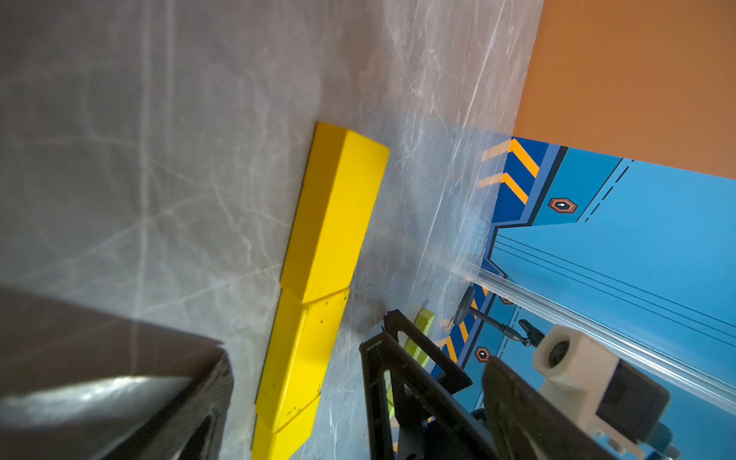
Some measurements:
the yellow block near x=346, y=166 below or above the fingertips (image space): Above.
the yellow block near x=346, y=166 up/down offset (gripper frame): Up by 7cm.
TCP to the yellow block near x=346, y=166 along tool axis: 2cm.
